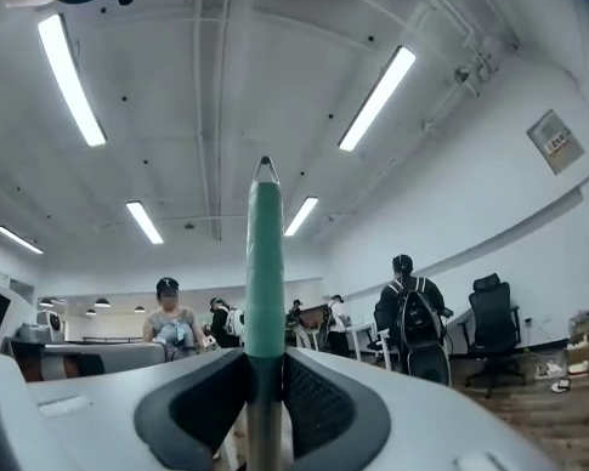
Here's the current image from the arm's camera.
What is the distance between the camera and the point at (x=164, y=131)? No need to be exact.
198 cm
Distance of the broom handle located at (x=267, y=271) from the lens? No need to be exact.
10 cm
Find the distance between the broom handle located at (x=267, y=271) and the point at (x=111, y=276). No need to be exact.
559 cm
